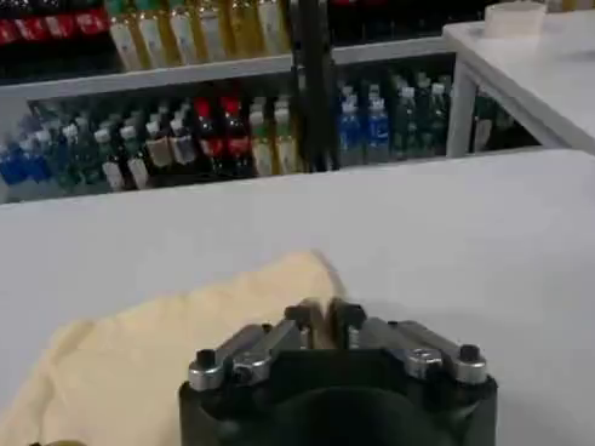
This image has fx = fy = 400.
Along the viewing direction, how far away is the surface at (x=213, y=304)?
23.3 cm
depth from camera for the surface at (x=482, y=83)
69.3 cm
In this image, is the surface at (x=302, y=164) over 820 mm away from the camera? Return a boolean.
true
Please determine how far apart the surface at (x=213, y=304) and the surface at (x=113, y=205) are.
17.0 cm
